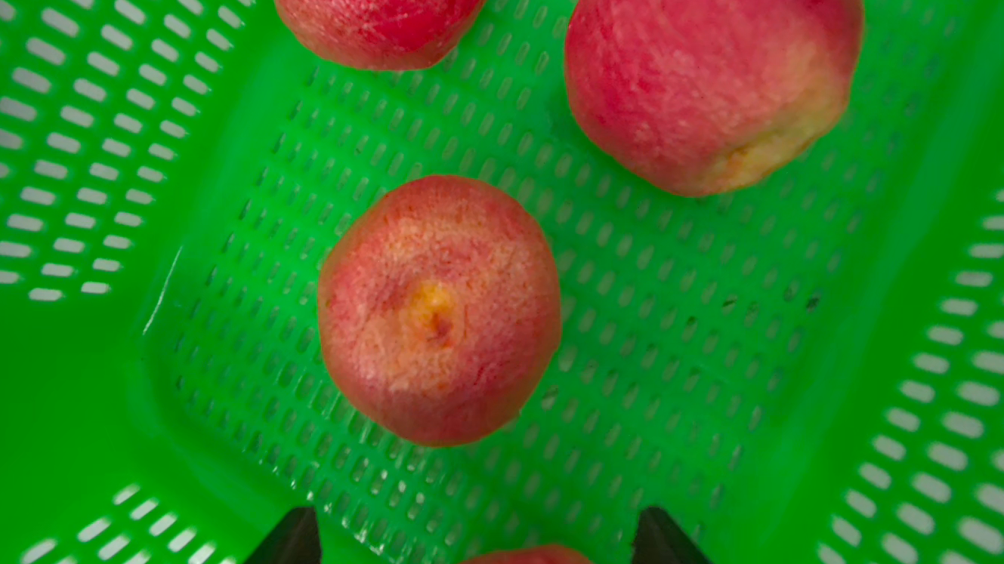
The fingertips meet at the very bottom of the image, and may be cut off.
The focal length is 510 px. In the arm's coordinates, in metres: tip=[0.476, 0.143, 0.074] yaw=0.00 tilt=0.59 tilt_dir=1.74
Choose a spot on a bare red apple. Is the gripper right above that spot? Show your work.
Bare red apple: at (715, 32)
Where the gripper would land: (499, 468)
Error right in the picture ≈ 0.045 m
Error up in the picture ≈ 0.089 m
Picture right, in the arm's axes = (cos(yaw), sin(yaw)) = (cos(0.00), sin(0.00)) = (1.000, 0.000)
Picture up, in the arm's axes = (-sin(yaw), cos(yaw)) = (0.000, 1.000)
Move = error right · picture right + error up · picture up = 0.045 · (1.000, 0.000) + 0.089 · (0.000, 1.000) = (0.045, 0.089) m
New position = tip + move = (0.476, 0.143) + (0.045, 0.089) = (0.521, 0.232) m
Length of the move = √(0.045² + 0.089²) = 0.100 m
Lined up (within 0.02 m)? 0.100 ≥ 0.02, so no
